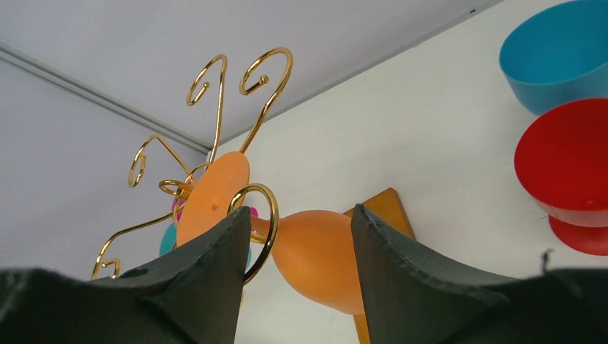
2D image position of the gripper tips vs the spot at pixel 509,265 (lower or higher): higher
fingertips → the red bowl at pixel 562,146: 23.5 centimeters
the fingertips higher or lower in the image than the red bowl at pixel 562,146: lower
